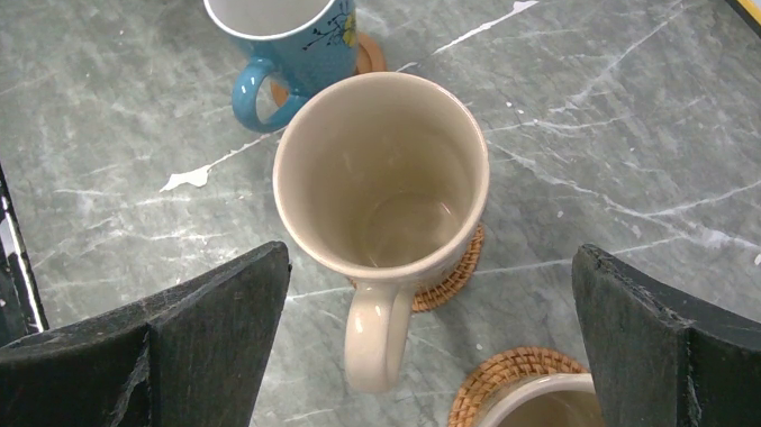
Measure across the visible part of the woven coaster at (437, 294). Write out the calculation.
Real span ≈ 6.3 cm
Opposite edges: (420, 311), (482, 243)
Span in pixels = √((482 - 420)² + (311 - 243)²) = 92 px
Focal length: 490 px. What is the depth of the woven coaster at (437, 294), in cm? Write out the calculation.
Depth = focal length · real span / span in pixels = 490 · 6.3 / 92 = 33.6 cm
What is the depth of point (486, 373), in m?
0.313
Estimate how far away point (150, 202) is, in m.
0.357
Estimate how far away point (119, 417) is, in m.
0.075
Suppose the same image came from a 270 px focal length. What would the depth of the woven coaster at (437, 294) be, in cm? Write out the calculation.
Depth = focal length · real span / span in pixels = 270 · 6.3 / 92 = 18.5 cm
